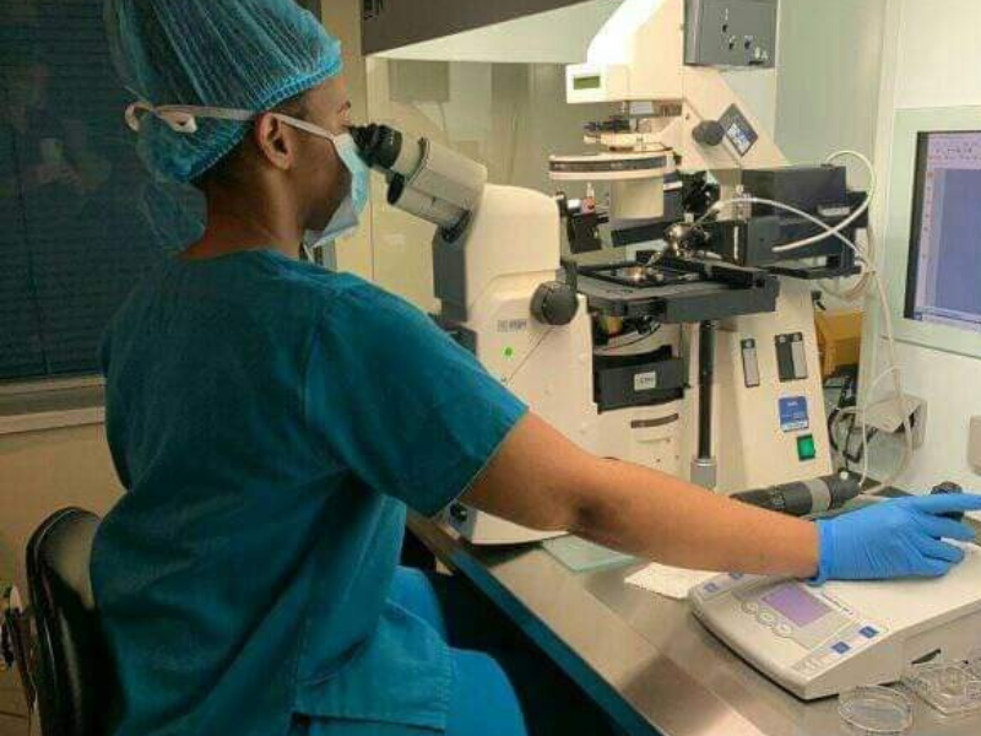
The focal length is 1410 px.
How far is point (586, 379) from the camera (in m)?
1.599
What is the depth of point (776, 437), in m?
1.699
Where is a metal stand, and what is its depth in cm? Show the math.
Pixel: (705, 409)
Edges: (704, 487), (706, 322)
Span in pixels = sqrt((706 - 704)^2 + (487 - 322)^2) = 165 px
Physical span ≈ 19.8 cm
Distance = focal length * physical span / span in pixels = 1410 * 19.8 / 165 = 169.2 cm
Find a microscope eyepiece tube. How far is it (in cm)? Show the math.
Pixel: (423, 176)
Edges: (351, 129), (476, 207)
Span in pixels = sqrt((476 - 351)^2 + (207 - 129)^2) = 147 px
Physical span ≈ 15.5 cm
Distance = focal length * physical span / span in pixels = 1410 * 15.5 / 147 = 148.7 cm
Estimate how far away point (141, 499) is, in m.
1.283
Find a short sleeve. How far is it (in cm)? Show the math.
Pixel: (402, 400)
Edges: (324, 312), (473, 479)
Span in pixels = sqrt((473 - 324)^2 + (479 - 312)^2) = 224 px
Physical span ≈ 18.9 cm
Distance = focal length * physical span / span in pixels = 1410 * 18.9 / 224 = 119.0 cm
